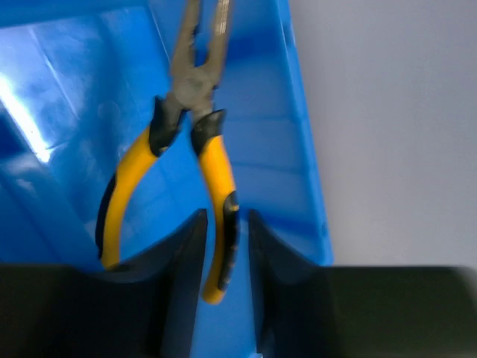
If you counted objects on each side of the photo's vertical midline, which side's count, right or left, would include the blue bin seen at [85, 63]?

left

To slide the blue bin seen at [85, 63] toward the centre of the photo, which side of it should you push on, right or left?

left

